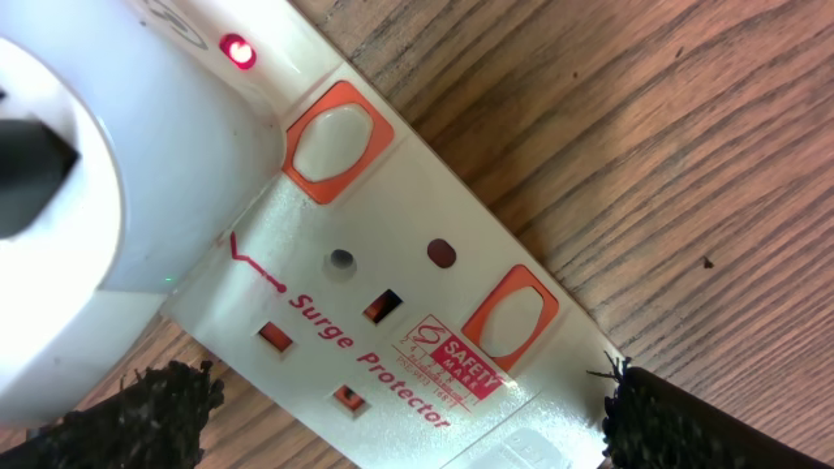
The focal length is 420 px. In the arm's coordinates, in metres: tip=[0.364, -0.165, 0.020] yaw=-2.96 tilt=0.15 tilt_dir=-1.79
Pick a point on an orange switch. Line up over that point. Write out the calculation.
Orange switch: pixel (511, 318)
Where the gripper would land: (412, 387)
Error right in the picture ≈ 0.022 m
Error up in the picture ≈ 0.015 m
Picture right, in the arm's axes = (cos(yaw), sin(yaw)) = (cos(-2.96), sin(-2.96)) = (-0.984, -0.181)
Picture up, in the arm's axes = (-sin(yaw), cos(yaw)) = (0.181, -0.984)
Move = error right × picture right + error up × picture up = 0.022 × (-0.984, -0.181) + 0.015 × (0.181, -0.984) = (-0.019, -0.019) m
New position = tip + move = (0.364, -0.165) + (-0.019, -0.019) = (0.345, -0.184) m
Length of the move = √((-0.019)² + (-0.019)²) = 0.027 m
Lined up already (within 0.02 m)? 0.027 ≥ 0.02, so no
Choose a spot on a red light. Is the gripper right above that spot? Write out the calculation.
Red light: pixel (236, 47)
Where the gripper would land: (412, 387)
Error right in the picture ≈ -0.032 m
Error up in the picture ≈ 0.070 m
Picture right, in the arm's axes = (cos(yaw), sin(yaw)) = (cos(-2.96), sin(-2.96)) = (-0.984, -0.181)
Picture up, in the arm's axes = (-sin(yaw), cos(yaw)) = (0.181, -0.984)
Move = error right × picture right + error up × picture up = -0.032 × (-0.984, -0.181) + 0.070 × (0.181, -0.984) = (0.044, -0.063) m
New position = tip + move = (0.364, -0.165) + (0.044, -0.063) = (0.408, -0.228) m
Length of the move = √(0.044² + (-0.063)²) = 0.077 m
Lined up (within 0.02 m)? 0.077 ≥ 0.02, so no
